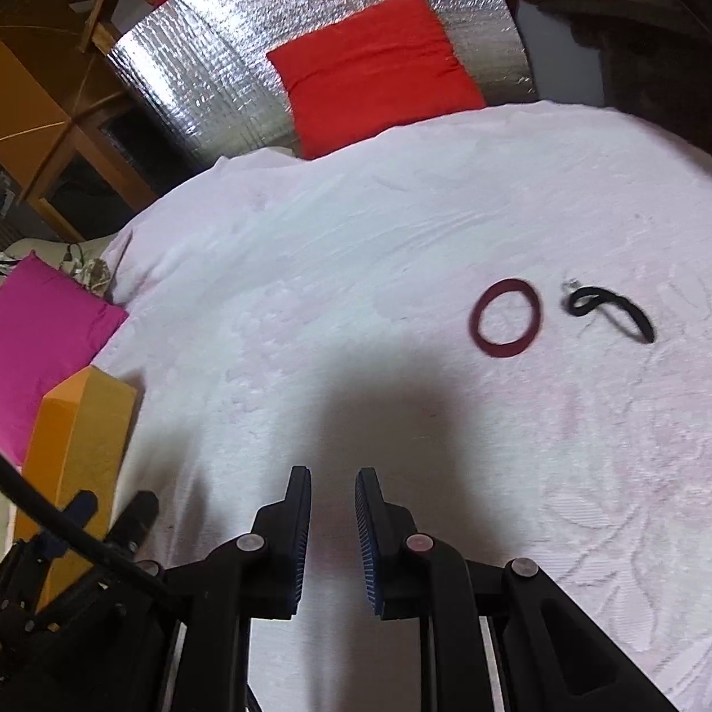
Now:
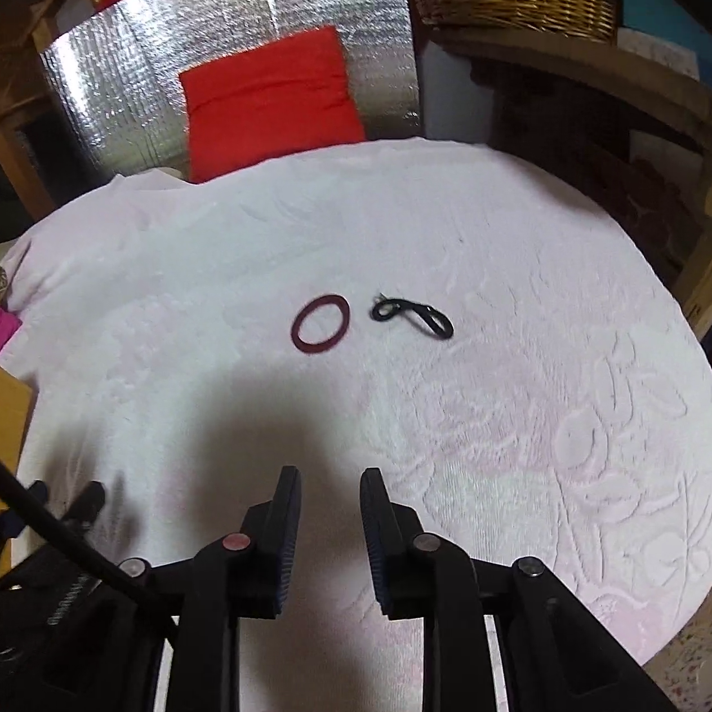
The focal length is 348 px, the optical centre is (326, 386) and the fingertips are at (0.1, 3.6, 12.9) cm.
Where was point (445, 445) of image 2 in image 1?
[659, 488]
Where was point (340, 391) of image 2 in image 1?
[541, 410]
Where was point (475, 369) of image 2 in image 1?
[681, 385]
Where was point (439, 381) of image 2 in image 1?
[649, 399]
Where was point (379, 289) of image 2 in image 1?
[567, 274]
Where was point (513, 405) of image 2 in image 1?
out of view
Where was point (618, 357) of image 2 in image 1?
out of view
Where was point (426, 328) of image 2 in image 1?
[627, 326]
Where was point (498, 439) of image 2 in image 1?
[708, 479]
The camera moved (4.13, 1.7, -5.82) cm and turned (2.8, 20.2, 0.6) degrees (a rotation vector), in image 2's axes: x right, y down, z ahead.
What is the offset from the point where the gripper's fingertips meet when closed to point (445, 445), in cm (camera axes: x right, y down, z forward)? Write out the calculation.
Match in image 1: (659, 488)
Lens distortion: too large to triangulate
Depth ≈ 20.9 cm
Right of the camera ≈ 7.6 cm
Down from the camera ≈ 3.7 cm
Offset = (right, down, depth) − fingertips = (7.6, 3.7, 20.9) − (0.1, 3.6, 12.9) = (7.5, 0.1, 8.0) cm
Would the fingertips close on that exact spot? no
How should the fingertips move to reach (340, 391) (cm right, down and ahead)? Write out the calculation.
Match in image 1: (541, 410)
Lens distortion: too large to triangulate
Depth ≈ 24.3 cm
Right of the camera = (x − centre x) × depth ÷ focal length = (340 − 326) × 24.3 ÷ 348 = 1.0 cm
Down from the camera = (y − centre y) × depth ÷ focal length = (391 − 386) × 24.3 ÷ 348 = 0.3 cm
Offset = (right, down, depth) − fingertips = (1.0, 0.3, 24.3) − (0.1, 3.6, 12.9) = (0.9, -3.3, 11.4) cm
Would the fingertips close on that exact spot? no
